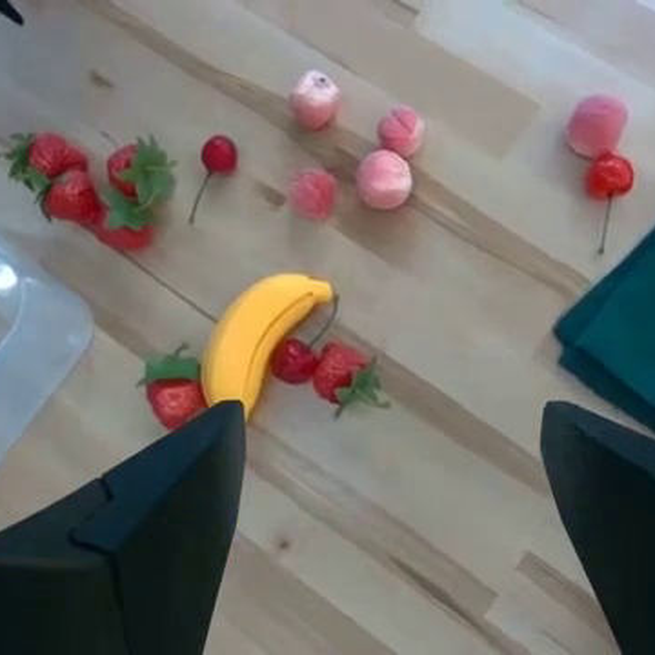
Operator: what depth is the banana at <273, 306> at
[A] 32.5 cm [B] 21.7 cm [C] 48.6 cm
Robot: [A]
Operator: lateral offset of the strawberry at <177, 401> from the gripper fingers?
[A] left 10.9 cm [B] right 10.9 cm
Robot: [A]
Operator: side-to-side offset of the banana at <273, 306> from fingertips
[A] left 5.6 cm [B] right 5.6 cm
Robot: [A]
Operator: Is the strawberry at <177, 401> beyond where the jaws end up after a 30 cm advance along their pointing direction?
[A] Yes [B] No
Robot: [B]
